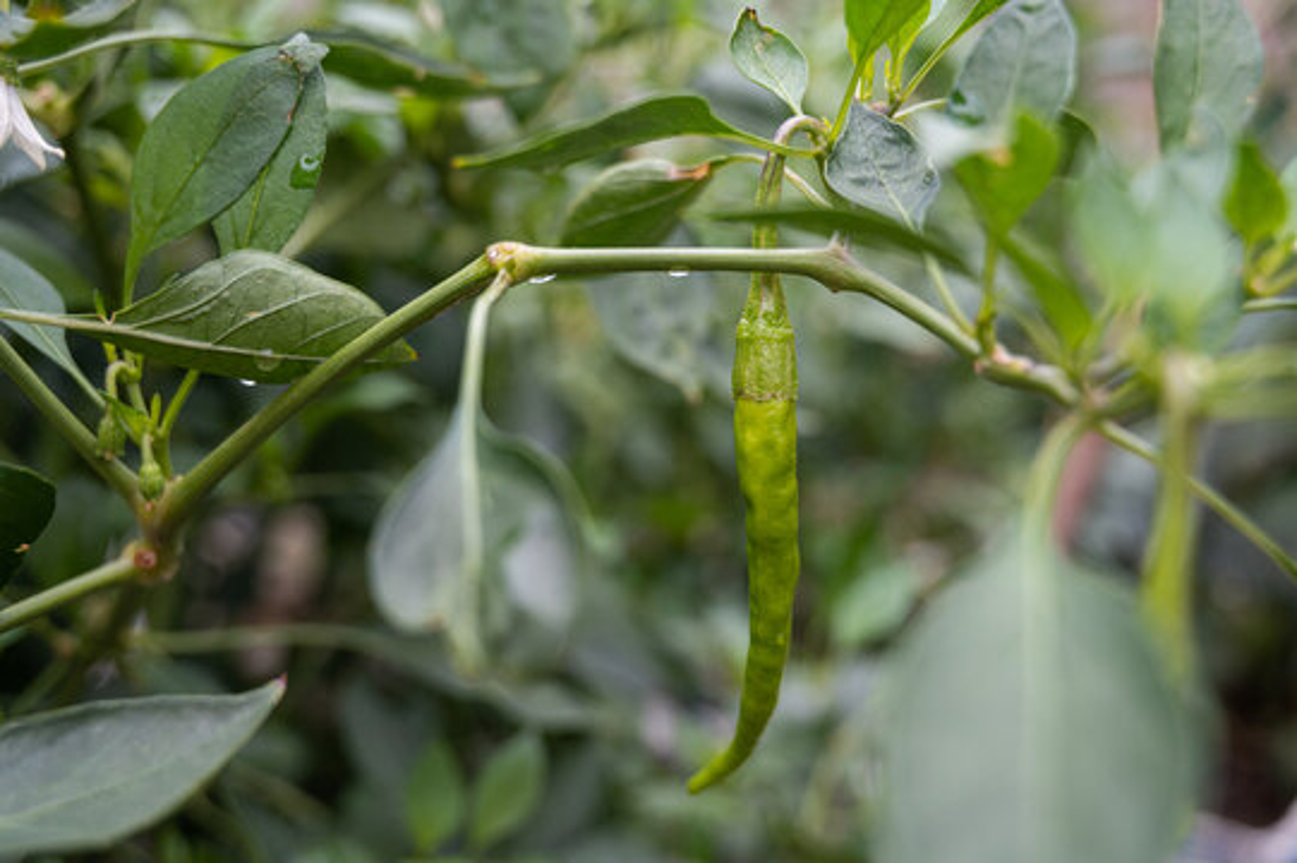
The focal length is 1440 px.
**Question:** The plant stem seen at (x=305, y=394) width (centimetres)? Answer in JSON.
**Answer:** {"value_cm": 0.4}

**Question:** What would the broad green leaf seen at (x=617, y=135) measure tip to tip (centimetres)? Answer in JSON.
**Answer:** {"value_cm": 6.4}

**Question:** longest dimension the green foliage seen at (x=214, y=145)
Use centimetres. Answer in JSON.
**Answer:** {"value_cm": 5.6}

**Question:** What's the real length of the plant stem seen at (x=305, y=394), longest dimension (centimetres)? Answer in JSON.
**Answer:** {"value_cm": 7.8}

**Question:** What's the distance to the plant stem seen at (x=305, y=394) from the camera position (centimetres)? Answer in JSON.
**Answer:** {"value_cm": 26.0}

